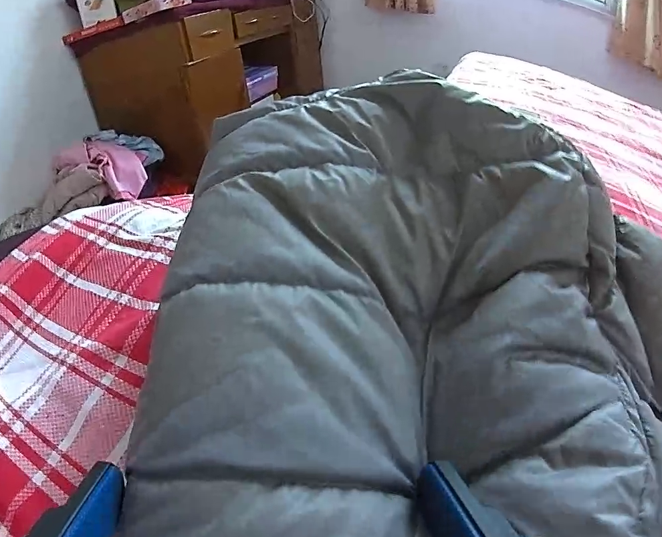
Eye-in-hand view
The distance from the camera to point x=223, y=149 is 7 in.
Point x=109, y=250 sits 12 in from the camera.
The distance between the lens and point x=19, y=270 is 11 in.
